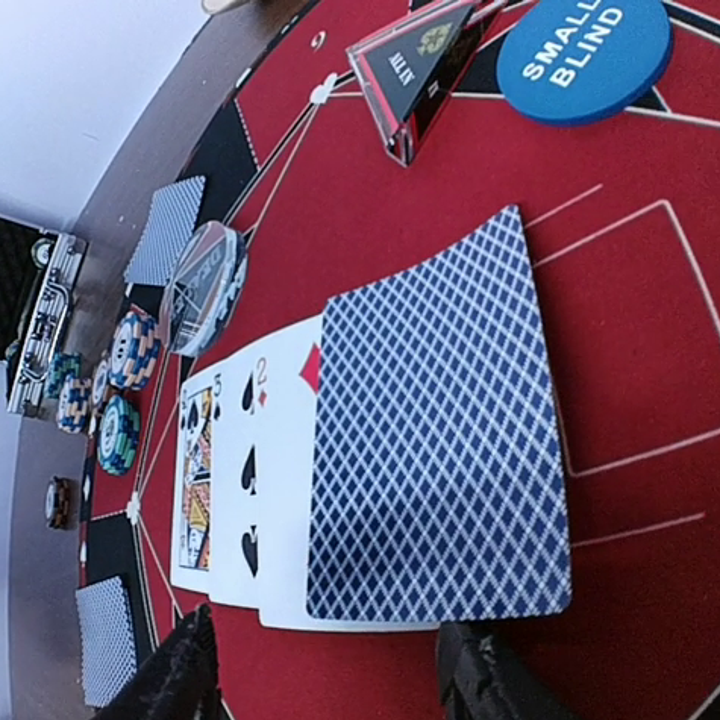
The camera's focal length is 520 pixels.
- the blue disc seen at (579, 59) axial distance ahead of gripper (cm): 6
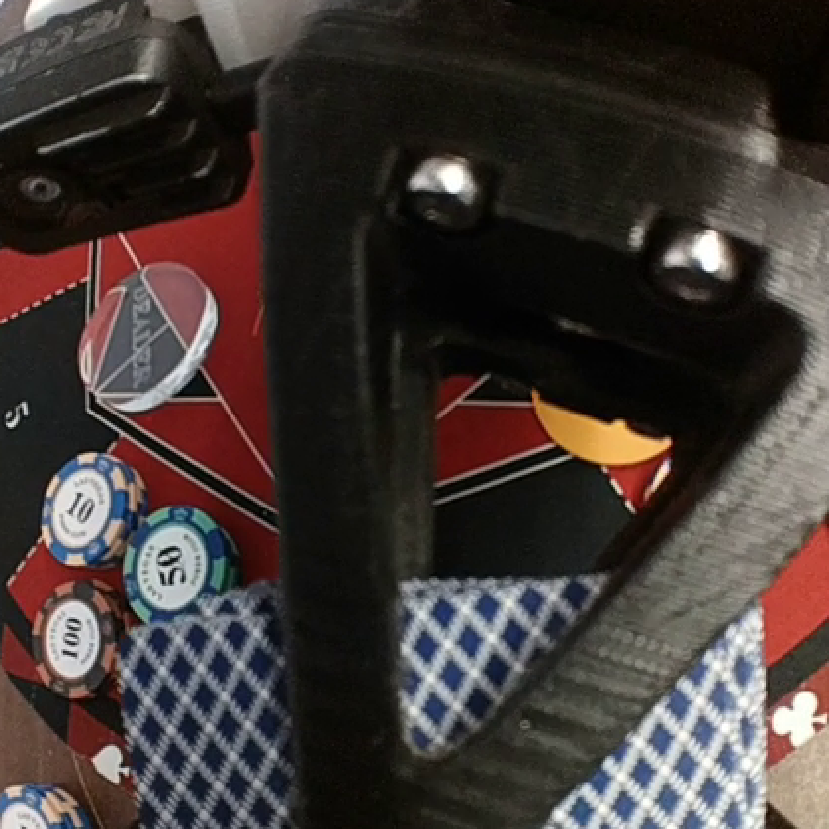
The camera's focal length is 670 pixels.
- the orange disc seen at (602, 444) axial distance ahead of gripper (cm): 11
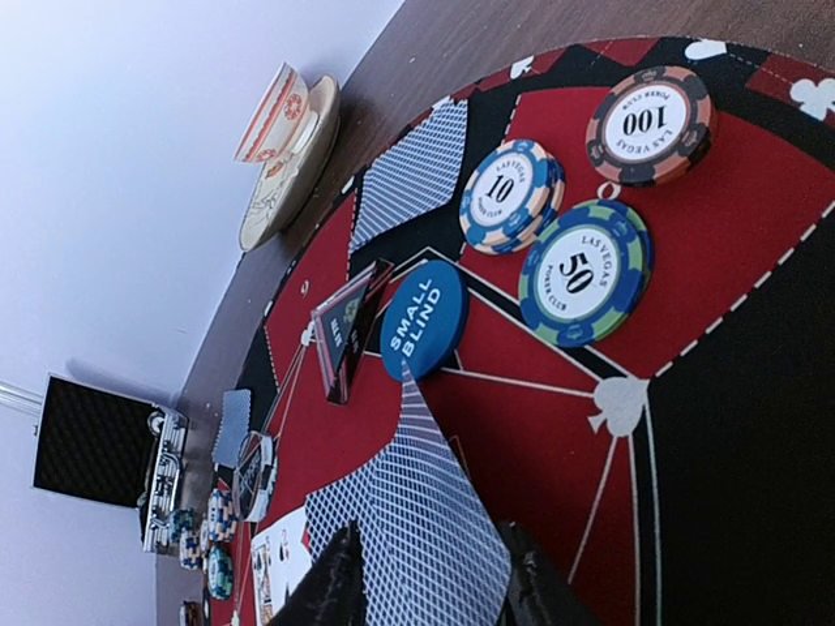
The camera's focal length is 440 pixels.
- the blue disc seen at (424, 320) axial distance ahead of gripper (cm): 9
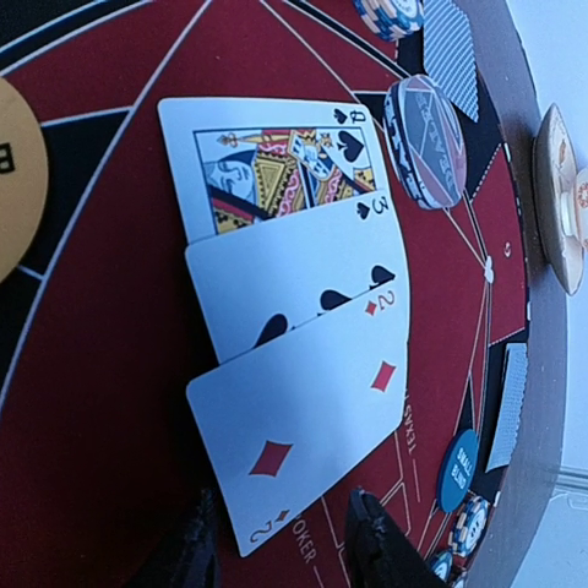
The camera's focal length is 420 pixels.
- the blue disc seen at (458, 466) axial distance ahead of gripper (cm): 8
